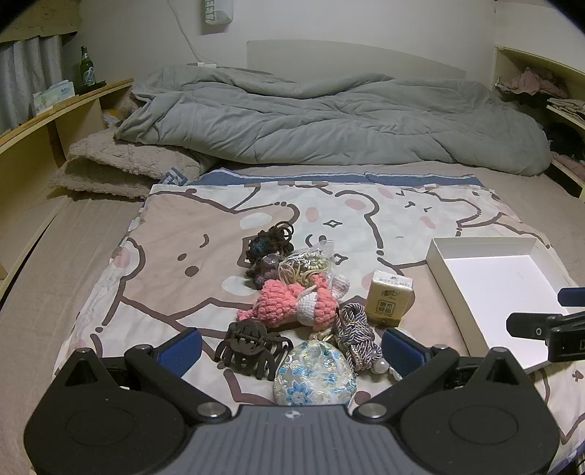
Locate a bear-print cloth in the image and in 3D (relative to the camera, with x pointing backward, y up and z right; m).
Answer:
(182, 227), at (-0.532, 0.084, -0.226)

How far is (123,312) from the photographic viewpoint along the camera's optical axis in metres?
0.37

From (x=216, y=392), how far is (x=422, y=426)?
11.53 inches

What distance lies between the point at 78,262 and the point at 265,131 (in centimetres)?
61.0

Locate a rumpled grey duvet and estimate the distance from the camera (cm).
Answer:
(328, 117), 82.5 cm

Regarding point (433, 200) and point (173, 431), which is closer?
point (173, 431)

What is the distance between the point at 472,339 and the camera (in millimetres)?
308

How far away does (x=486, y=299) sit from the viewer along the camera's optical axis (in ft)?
1.26

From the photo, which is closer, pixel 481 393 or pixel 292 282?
pixel 481 393

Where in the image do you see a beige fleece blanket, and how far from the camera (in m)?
(120, 168), 0.592 m

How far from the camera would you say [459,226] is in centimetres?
53.8

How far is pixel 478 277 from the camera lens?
0.42m

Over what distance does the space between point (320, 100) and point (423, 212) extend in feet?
2.15

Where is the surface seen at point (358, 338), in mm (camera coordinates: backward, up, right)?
(-318, -85, 80)

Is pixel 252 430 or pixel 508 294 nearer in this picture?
pixel 252 430

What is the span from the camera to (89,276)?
0.44m

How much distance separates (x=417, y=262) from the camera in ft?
1.51

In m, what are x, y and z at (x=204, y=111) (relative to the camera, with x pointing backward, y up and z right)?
(-0.663, 0.445, -0.250)

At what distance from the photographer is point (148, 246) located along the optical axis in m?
0.47

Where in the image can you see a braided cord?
[356, 329]

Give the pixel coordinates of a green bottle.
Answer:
[86,69]

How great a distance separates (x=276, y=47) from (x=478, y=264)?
3.870 ft

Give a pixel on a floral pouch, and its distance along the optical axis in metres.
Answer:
[314, 376], 0.283 metres
